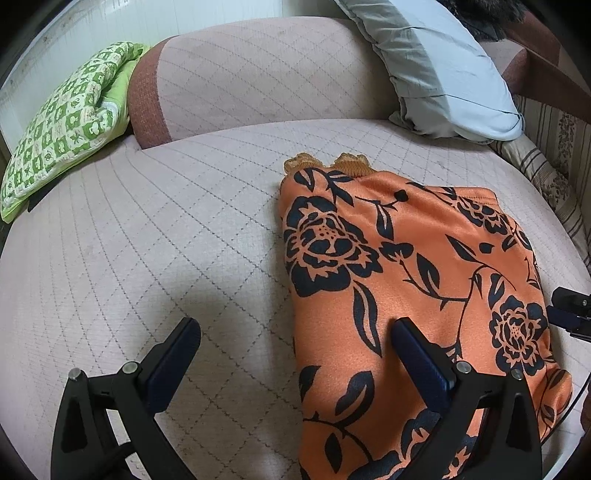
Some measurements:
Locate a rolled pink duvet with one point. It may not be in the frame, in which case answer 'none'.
none
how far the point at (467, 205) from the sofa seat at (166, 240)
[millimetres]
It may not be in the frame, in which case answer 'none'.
About 290 millimetres apart.
